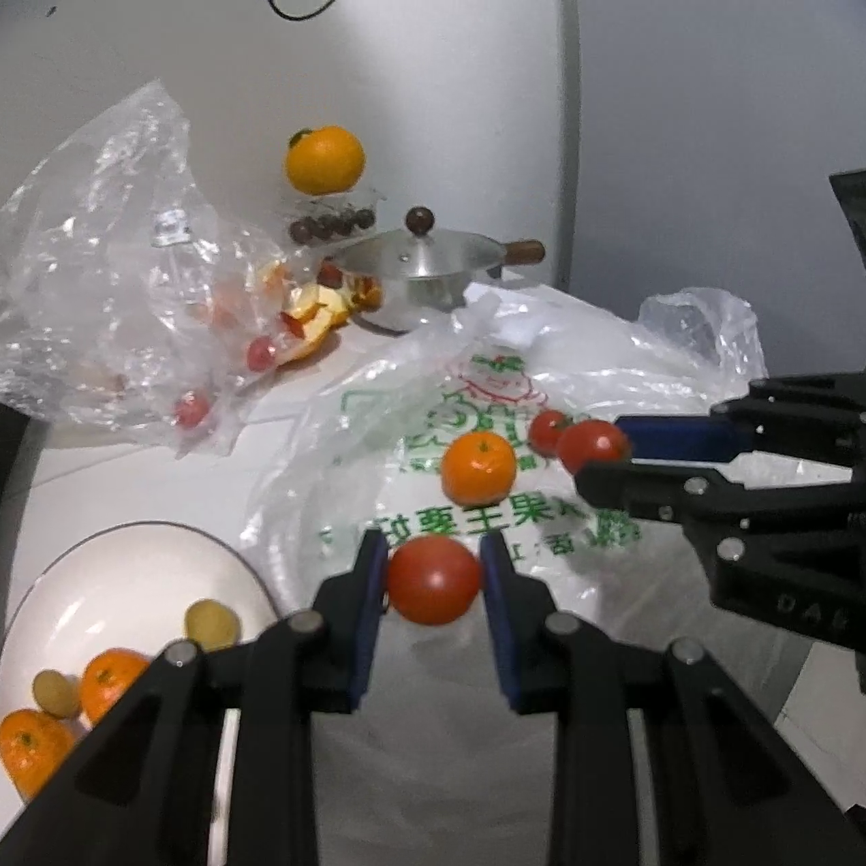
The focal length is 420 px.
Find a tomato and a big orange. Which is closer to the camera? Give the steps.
Tomato: pixel (435, 579), depth ≈ 10.8 cm
Big orange: pixel (480, 462), depth ≈ 20.7 cm
Compare the depths: 10.8 < 20.7
Closer: tomato
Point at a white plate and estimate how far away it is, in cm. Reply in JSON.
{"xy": [120, 589], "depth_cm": 16.4}
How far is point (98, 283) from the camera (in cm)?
20.2
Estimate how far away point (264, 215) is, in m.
0.485
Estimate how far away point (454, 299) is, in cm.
35.8
